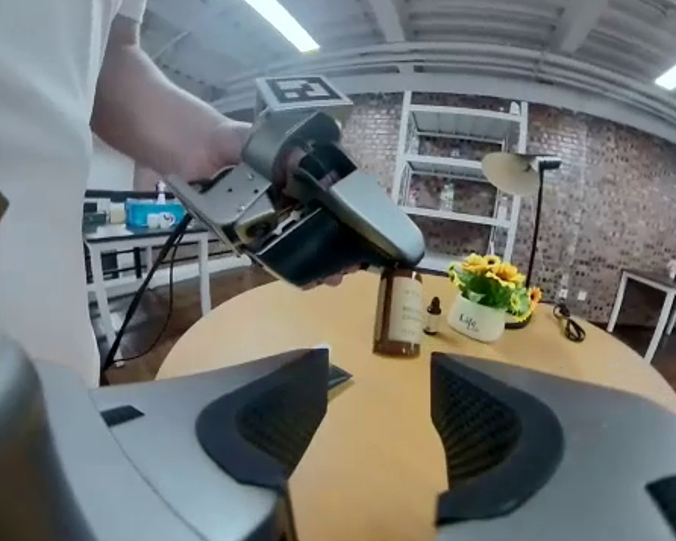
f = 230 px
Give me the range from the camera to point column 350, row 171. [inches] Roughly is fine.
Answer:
6 in
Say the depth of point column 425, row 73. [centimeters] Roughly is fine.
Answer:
187 cm
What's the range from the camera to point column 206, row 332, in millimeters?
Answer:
426 mm
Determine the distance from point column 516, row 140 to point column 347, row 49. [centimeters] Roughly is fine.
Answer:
203 cm
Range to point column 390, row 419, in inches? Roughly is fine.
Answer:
10 in
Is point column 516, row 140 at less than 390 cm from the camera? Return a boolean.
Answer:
True
